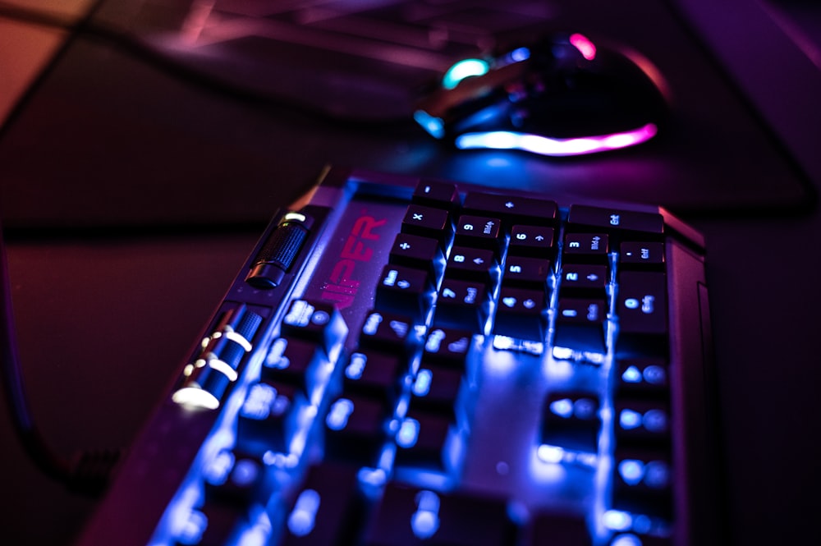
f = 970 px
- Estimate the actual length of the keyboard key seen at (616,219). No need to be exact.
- 37 millimetres end to end.
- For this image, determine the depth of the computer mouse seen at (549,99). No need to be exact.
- The camera is 454 millimetres from the computer mouse seen at (549,99).
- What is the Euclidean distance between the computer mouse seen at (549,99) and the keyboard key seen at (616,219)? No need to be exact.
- Just about 109 millimetres.
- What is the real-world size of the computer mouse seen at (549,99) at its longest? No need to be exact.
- I make the computer mouse seen at (549,99) about 116 millimetres.
